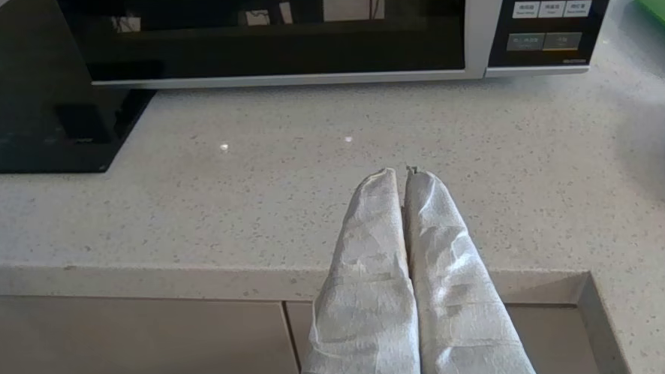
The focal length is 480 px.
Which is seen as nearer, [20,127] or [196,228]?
[196,228]

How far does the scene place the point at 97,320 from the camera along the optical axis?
0.391 metres

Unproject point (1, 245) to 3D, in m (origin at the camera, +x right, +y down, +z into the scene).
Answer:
(-0.259, 0.047, 0.379)

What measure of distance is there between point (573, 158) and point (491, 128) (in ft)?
0.246

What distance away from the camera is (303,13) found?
42.9 cm

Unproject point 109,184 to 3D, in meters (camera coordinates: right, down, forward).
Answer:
(-0.192, -0.002, 0.421)

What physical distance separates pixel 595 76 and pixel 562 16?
0.321 feet

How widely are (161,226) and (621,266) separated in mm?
341

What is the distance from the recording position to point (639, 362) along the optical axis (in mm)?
271

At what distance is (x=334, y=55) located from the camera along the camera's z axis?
0.453 meters

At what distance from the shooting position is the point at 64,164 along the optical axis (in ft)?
1.439

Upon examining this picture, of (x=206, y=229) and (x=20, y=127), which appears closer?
(x=206, y=229)

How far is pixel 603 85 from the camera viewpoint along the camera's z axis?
457 mm

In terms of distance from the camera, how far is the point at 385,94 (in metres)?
0.484

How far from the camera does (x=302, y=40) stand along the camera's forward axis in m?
0.445

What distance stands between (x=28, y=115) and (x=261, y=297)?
33.7 cm

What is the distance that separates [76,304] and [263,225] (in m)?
0.165

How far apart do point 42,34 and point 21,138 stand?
0.234 metres

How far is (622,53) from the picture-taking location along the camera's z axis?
49.6cm

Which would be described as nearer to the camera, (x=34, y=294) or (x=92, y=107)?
(x=34, y=294)

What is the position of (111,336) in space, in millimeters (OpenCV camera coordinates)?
(-186, 126, 400)
